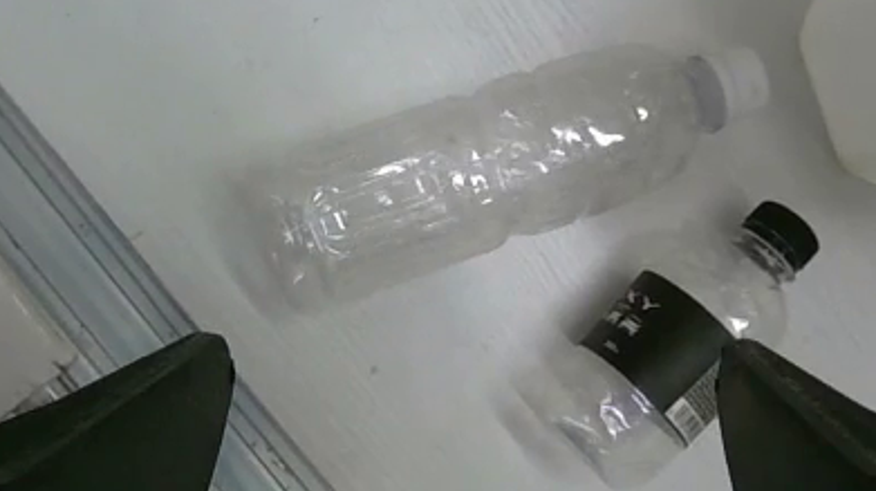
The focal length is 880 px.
Input: The bottle at (420,191) — how wide is it in reality?
Options: 2.5 inches | 4.0 inches | 1.6 inches
Output: 2.5 inches
Input: What is the true length of the bottle at (420,191), not its size in pixels?
Options: 8.2 inches | 2.9 inches | 13.8 inches | 4.9 inches
Output: 8.2 inches
Input: Distance, the bottle at (420,191) to the black cap at (774,220)?
Options: 11.3 inches | 5.8 inches | 3.0 inches
Output: 5.8 inches
Input: How wide does the hand have to open to take the black label?
Options: 0.5 inches | 1.8 inches | 0.9 inches
Output: 1.8 inches
Input: Give the depth of the black cap relative to the camera.
Options: 14.5 inches | 27.7 inches | 7.6 inches | 4.0 inches
Output: 14.5 inches
